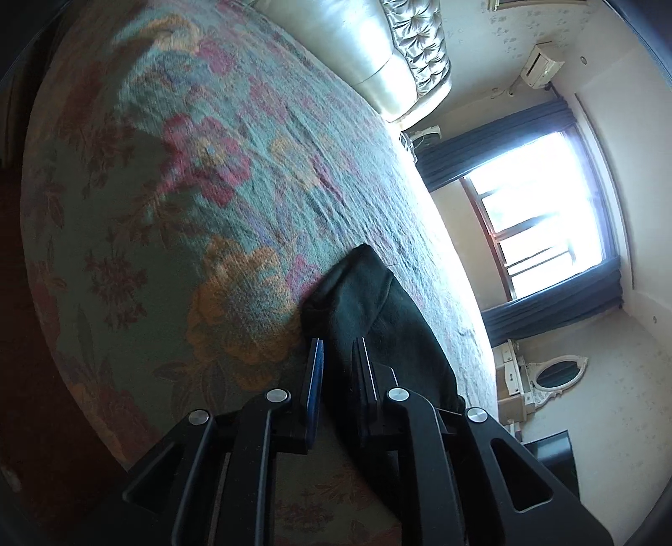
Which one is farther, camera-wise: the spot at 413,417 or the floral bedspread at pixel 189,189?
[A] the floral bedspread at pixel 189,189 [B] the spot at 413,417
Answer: A
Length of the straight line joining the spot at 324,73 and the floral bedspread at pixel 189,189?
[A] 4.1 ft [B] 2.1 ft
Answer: B
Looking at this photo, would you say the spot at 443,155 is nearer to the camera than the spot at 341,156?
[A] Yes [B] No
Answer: B
